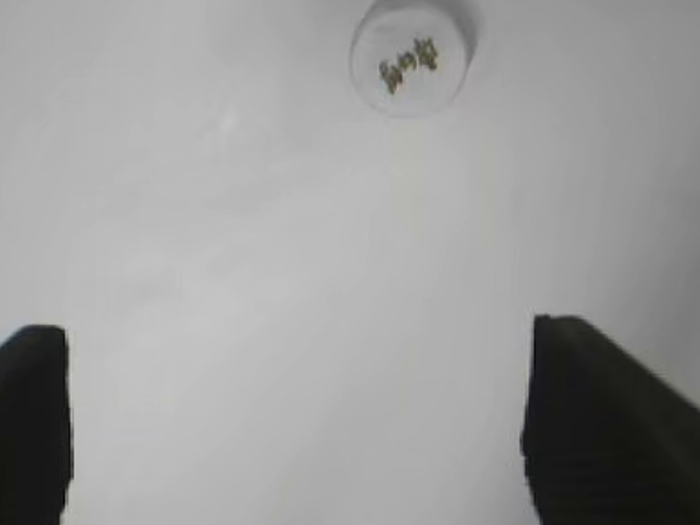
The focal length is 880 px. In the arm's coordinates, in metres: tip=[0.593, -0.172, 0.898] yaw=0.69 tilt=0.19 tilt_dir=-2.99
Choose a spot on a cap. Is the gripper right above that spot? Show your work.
Cap: at (410, 65)
Where the gripper would land: (366, 148)
Error right in the picture: about 0.012 m
Error up in the picture: about 0.025 m
Picture right, in the arm's axes = (cos(yaw), sin(yaw)) = (cos(0.69), sin(0.69)) = (0.771, 0.637)
Picture up, in the arm's axes = (-sin(yaw), cos(yaw)) = (-0.637, 0.771)
Move = error right * picture right + error up * picture up = 0.012 * (0.771, 0.637) + 0.025 * (-0.637, 0.771) = (-0.007, 0.027) m
New position = tip + move = (0.593, -0.172) + (-0.007, 0.027) = (0.586, -0.145) m
Distance to move = sqrt((-0.007)^2 + 0.027^2) = 0.028 m
Lined up (within 0.02 m)? 0.028 >= 0.02, so no
